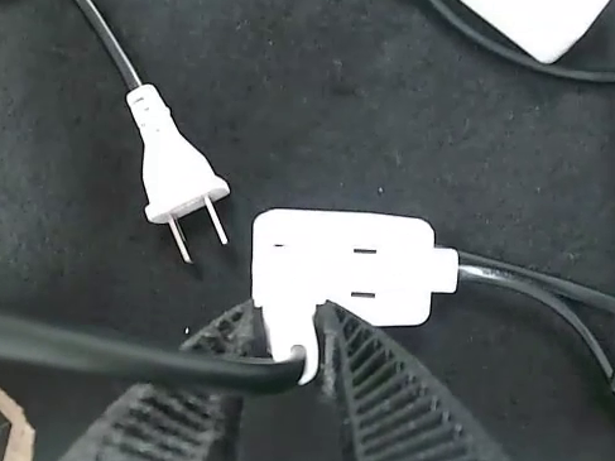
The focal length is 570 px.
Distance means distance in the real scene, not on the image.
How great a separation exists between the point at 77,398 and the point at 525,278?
142 mm

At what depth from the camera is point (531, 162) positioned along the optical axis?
0.551 ft

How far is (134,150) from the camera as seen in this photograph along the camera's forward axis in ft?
0.58

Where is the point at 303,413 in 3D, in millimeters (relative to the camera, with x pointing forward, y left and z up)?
(175, 1, -56)

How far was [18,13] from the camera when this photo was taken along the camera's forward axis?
179 mm

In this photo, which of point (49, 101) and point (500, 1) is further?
point (49, 101)

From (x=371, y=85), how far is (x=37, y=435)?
0.490ft

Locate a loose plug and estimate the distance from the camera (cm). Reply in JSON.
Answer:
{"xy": [177, 177], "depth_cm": 16.3}

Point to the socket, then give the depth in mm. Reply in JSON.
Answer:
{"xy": [350, 268], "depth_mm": 143}

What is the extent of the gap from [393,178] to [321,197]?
0.02m

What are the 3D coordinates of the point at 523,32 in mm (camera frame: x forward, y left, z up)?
(157, -59, 54)

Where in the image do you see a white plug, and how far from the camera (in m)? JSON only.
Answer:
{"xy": [291, 346], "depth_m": 0.124}

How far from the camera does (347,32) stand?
0.560 feet

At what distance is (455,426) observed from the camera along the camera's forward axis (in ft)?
0.30

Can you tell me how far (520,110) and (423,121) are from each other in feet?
0.09

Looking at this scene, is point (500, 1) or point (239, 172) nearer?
point (500, 1)

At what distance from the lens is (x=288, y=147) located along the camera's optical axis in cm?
17.3

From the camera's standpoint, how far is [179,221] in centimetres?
17.6

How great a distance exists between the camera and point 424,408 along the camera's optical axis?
0.309ft
